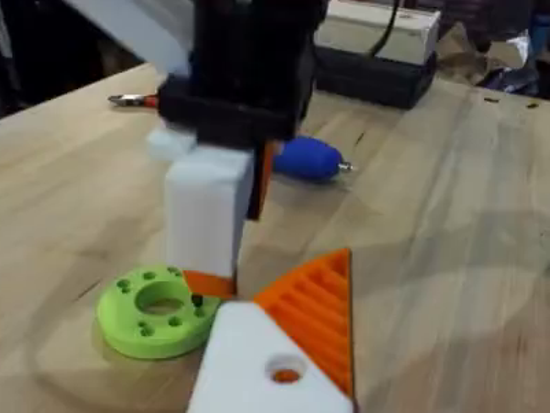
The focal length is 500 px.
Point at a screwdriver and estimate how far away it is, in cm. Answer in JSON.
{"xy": [312, 158], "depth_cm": 55.0}
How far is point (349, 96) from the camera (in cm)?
81.4
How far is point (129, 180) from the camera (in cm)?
54.2
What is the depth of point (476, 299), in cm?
43.6
